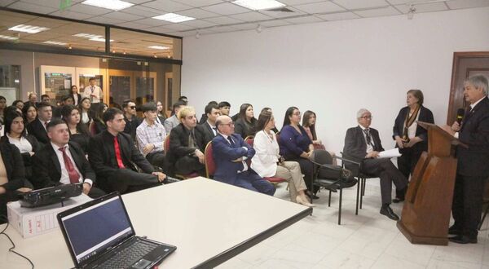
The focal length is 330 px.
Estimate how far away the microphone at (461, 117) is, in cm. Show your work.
Opposite edges: (461, 108), (459, 124)
Physical size across the line of sight ≈ 18.6 cm
Size in the image = √((461 - 459)² + (124 - 108)²) = 16 px
Depth = focal length × physical size / size in the image = 330 × 18.6 / 16 = 383.6 cm
